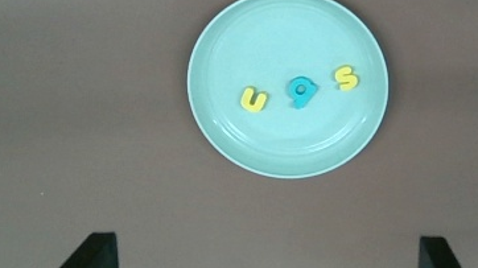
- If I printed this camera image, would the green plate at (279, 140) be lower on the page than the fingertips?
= No.
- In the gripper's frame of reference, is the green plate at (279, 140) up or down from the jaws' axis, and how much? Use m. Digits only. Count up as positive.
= -0.069
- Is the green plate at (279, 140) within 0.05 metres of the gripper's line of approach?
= No.
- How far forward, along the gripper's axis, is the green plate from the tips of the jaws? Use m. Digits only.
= 0.378
